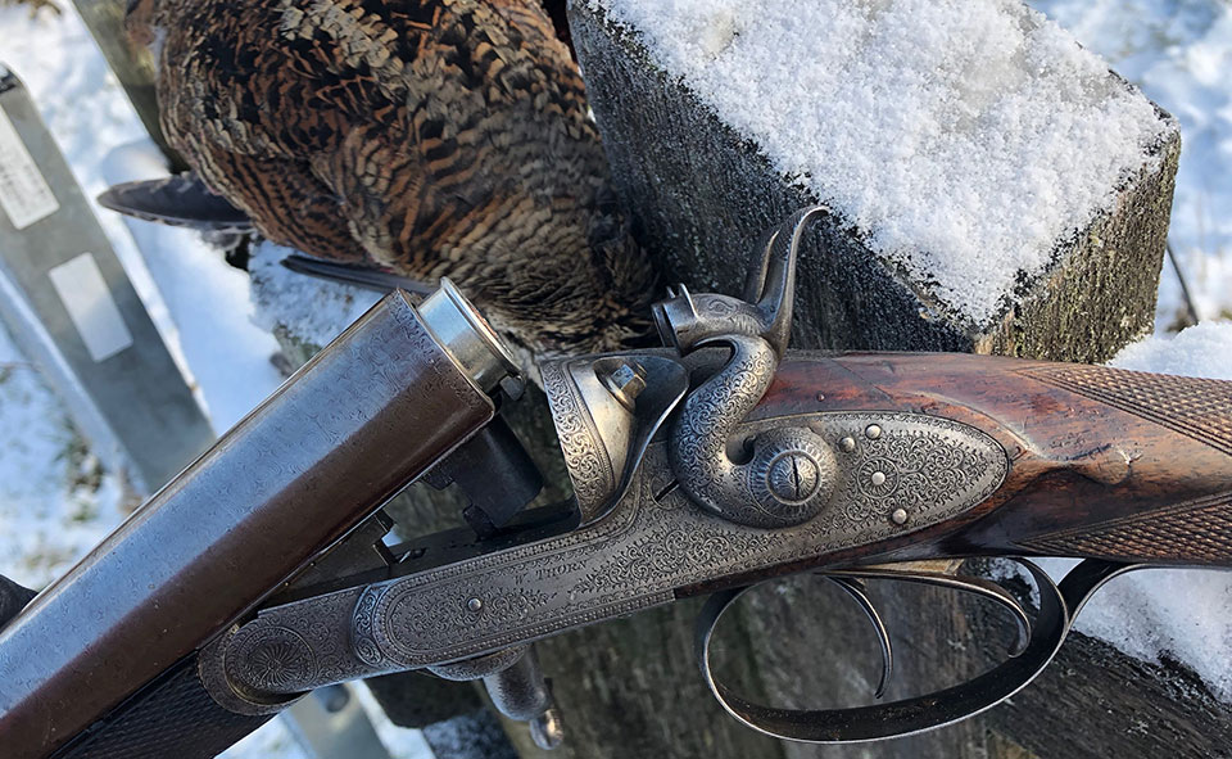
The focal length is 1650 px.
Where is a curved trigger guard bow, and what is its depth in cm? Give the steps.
Location: (916, 705)
Edges: (728, 713), (1144, 567)
Size in the image = sqrt((1144 - 728)^2 + (713 - 567)^2) = 441 px
Physical size ≈ 9.4 cm
Distance from the camera = focal length * physical size / size in the image = 1650 * 9.4 / 441 = 35.2 cm
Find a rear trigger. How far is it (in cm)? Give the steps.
Location: (951, 582)
Edges: (825, 572), (1026, 613)
Size in the image = sqrt((1026 - 825)^2 + (613 - 572)^2) = 205 px
Physical size ≈ 4.1 cm
Distance from the camera = focal length * physical size / size in the image = 1650 * 4.1 / 205 = 33.0 cm
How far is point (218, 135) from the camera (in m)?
0.489
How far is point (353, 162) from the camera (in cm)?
46.2
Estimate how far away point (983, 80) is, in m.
0.346
